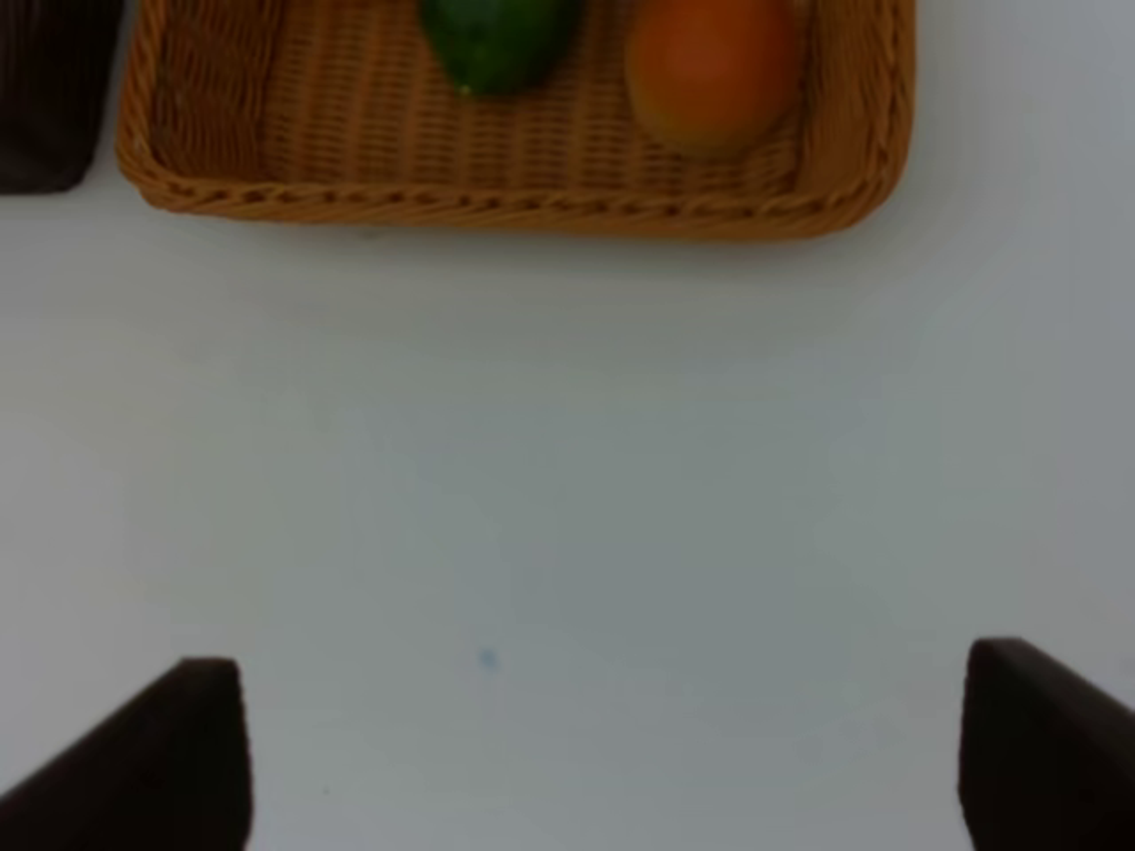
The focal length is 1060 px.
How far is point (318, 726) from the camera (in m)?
0.414
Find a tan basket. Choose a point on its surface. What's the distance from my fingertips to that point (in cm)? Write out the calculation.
Where the fingertips would meet: at (606, 707), depth ≈ 12.0 cm
Tan basket: at (499, 204), depth ≈ 38.6 cm
Forward = object depth - fingertip depth = 38.6 - 12.0 = 26.6 cm
Right of the fingertips ≈ -2.8 cm
Down from the fingertips ≈ -11.3 cm
Straight-line distance = √(forward² + right² + down²) = √(26.6² + (-2.8)² + (-11.3)²) = 29.0 cm
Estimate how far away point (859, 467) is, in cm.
41.1
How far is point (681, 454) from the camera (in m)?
0.421
